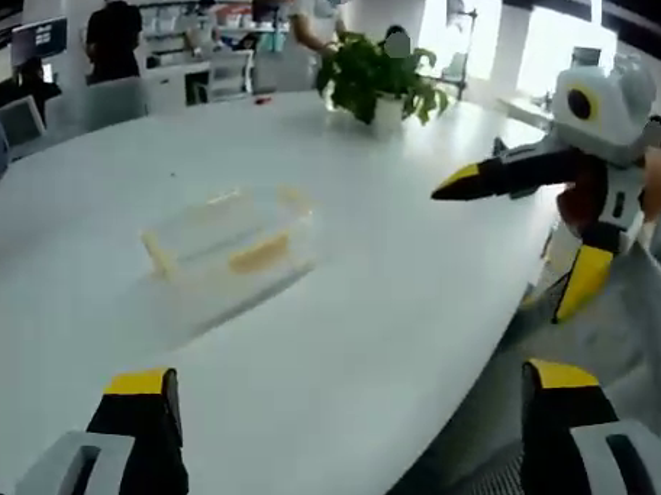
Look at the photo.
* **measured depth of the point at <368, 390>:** 25.1cm
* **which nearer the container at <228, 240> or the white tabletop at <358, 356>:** the white tabletop
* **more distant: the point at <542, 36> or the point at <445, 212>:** the point at <542, 36>
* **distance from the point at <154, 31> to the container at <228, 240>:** 481.1cm
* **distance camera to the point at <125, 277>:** 32.3cm
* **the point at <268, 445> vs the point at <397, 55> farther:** the point at <397, 55>
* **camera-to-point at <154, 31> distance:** 311.0cm
